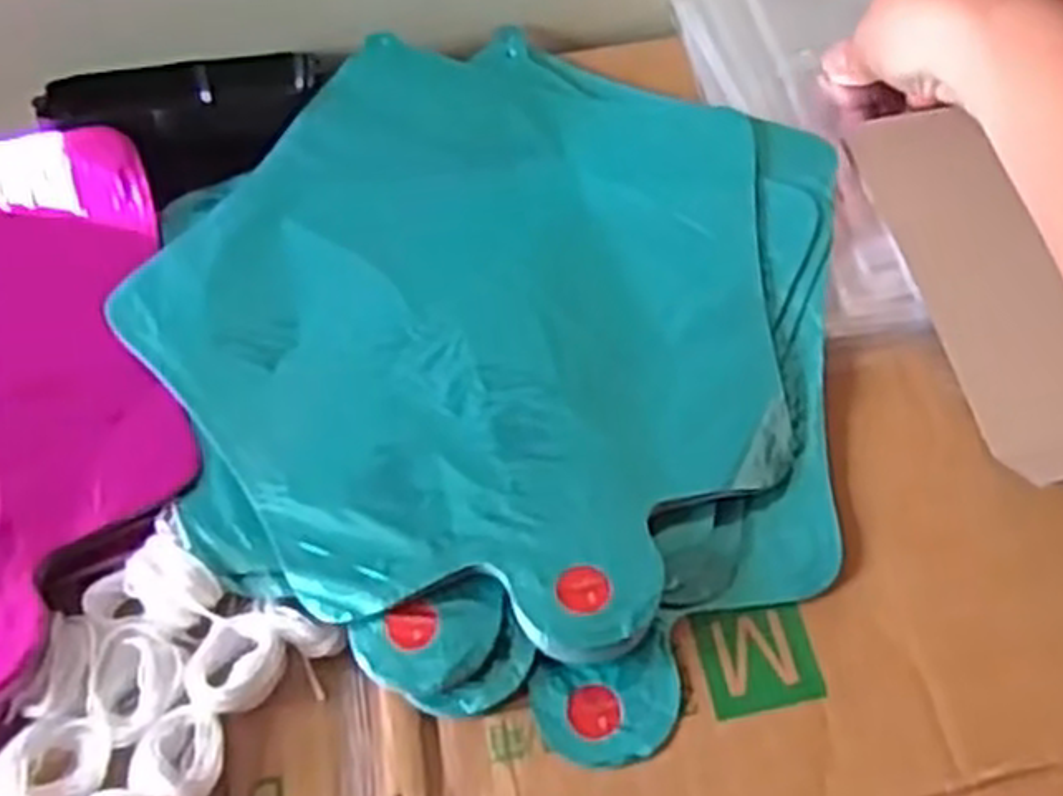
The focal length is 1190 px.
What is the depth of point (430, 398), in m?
0.409
